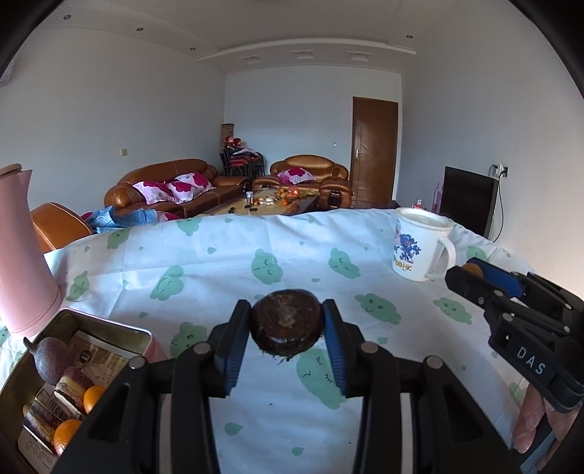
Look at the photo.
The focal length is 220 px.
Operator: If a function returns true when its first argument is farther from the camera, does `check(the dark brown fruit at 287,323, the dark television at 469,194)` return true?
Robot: No
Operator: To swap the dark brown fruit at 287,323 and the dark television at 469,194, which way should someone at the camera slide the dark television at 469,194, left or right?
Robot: Left
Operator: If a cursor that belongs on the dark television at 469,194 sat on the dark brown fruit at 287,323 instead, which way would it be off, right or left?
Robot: Left
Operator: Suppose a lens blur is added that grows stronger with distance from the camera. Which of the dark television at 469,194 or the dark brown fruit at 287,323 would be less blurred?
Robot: The dark brown fruit
